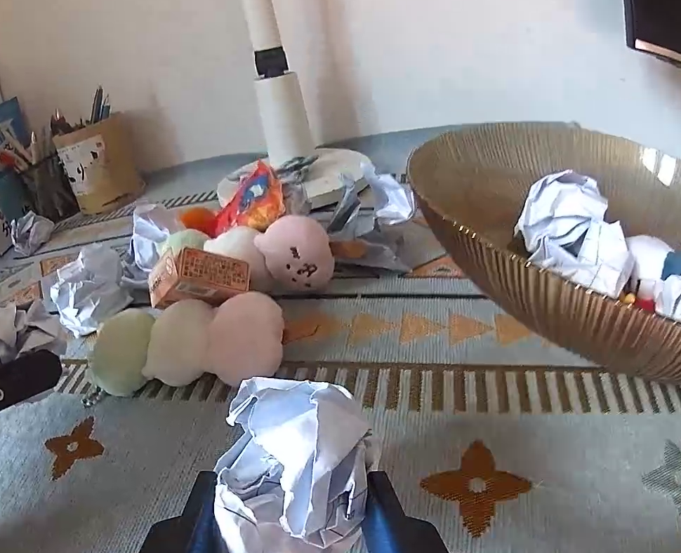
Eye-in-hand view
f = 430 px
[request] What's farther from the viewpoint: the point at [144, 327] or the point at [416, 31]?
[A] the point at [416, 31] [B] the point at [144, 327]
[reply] [A]
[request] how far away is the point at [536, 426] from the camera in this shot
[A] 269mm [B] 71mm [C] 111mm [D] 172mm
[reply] [D]
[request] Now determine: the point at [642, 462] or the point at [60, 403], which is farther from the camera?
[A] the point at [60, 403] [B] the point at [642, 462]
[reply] [A]
